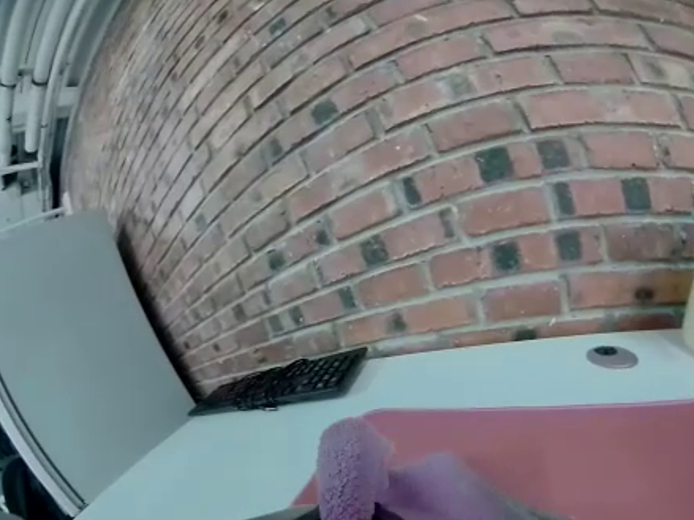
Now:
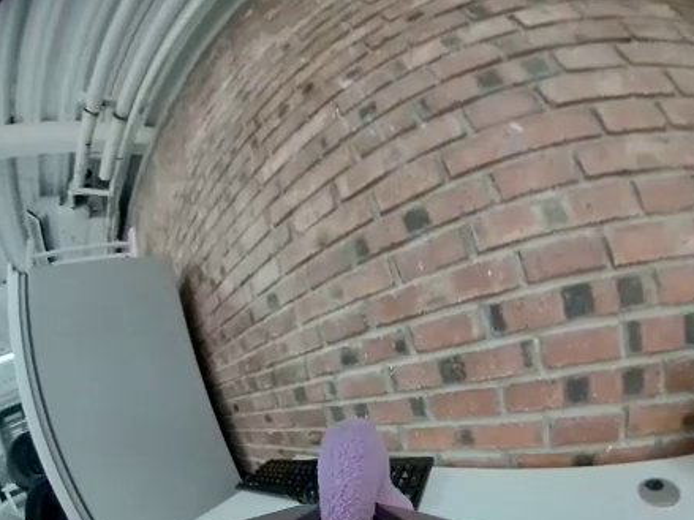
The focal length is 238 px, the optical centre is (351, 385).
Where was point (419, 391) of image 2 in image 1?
[345, 280]
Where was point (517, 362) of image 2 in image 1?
[438, 233]
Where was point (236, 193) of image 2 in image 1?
[159, 128]
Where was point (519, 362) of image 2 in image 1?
[439, 233]
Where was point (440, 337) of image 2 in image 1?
[357, 219]
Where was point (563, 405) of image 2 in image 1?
[493, 274]
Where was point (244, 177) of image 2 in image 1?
[165, 111]
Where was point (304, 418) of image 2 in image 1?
[246, 336]
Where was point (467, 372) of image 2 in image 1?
[388, 250]
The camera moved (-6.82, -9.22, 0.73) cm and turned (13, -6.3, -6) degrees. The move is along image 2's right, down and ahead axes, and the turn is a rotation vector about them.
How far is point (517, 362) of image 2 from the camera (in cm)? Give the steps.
Match in image 1: (438, 233)
Lens distortion: too large to triangulate
Depth: about 29.7 cm
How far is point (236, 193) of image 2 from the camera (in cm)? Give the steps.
Match in image 1: (159, 128)
Lens distortion: too large to triangulate
Depth: about 49.5 cm
